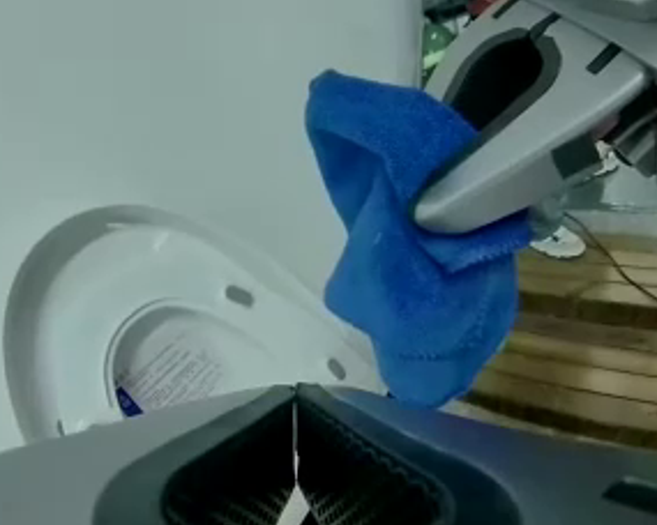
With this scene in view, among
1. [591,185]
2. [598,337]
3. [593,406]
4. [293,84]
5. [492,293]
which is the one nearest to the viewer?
[492,293]

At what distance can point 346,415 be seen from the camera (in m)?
0.092

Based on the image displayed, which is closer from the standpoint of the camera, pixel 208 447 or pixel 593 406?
pixel 208 447

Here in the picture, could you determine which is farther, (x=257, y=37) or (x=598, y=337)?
(x=598, y=337)

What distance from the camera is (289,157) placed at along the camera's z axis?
63.8 cm

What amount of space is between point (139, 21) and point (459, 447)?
0.576 meters

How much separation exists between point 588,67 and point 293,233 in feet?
1.946

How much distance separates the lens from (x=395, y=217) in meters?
0.146

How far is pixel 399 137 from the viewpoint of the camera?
130mm

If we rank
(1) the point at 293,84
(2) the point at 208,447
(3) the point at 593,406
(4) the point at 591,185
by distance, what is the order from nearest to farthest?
(2) the point at 208,447, (1) the point at 293,84, (3) the point at 593,406, (4) the point at 591,185

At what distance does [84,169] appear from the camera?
37.7 cm

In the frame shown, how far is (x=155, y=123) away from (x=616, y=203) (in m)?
1.448

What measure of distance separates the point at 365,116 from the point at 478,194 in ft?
0.176

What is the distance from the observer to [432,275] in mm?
155

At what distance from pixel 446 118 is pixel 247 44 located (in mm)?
549

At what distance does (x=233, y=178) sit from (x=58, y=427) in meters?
0.430

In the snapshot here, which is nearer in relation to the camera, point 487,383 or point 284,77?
point 284,77

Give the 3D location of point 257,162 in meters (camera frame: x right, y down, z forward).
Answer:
(-0.125, -0.175, 0.584)

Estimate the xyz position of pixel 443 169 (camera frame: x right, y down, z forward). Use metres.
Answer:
(0.047, -0.036, 0.134)

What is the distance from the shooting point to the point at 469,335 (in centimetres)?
16.0

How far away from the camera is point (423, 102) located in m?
0.129

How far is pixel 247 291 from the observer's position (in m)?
0.501

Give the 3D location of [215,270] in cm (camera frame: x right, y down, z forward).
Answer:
(-15.6, 1.3, 47.2)
